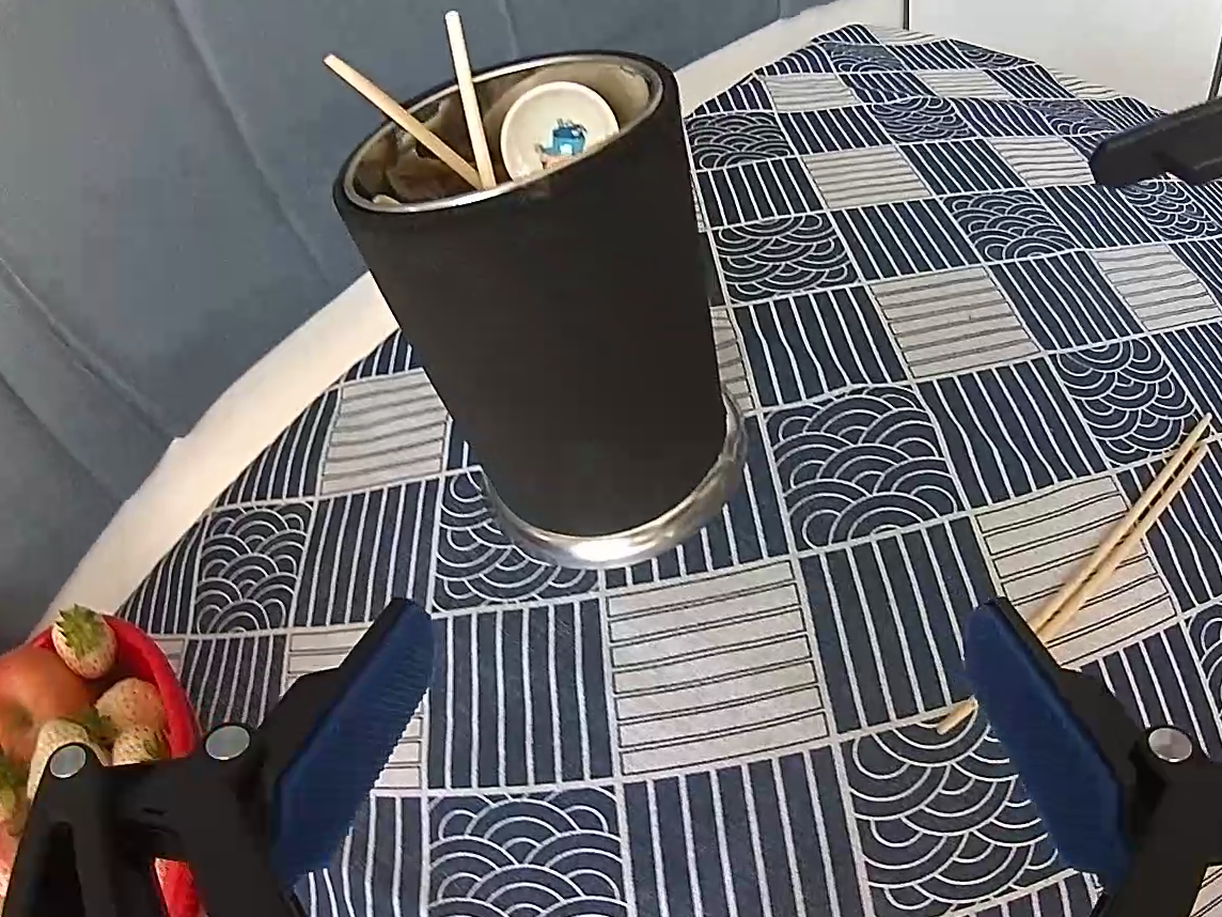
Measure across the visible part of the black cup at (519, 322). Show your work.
True size ~ 9.5 cm
Endpoints: (412, 343), (705, 287)
Size in the image = sqrt((705 - 412)**2 + (343 - 287)**2) = 298 px
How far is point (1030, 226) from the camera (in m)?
0.366
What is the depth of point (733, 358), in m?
0.320
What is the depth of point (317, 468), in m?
0.306
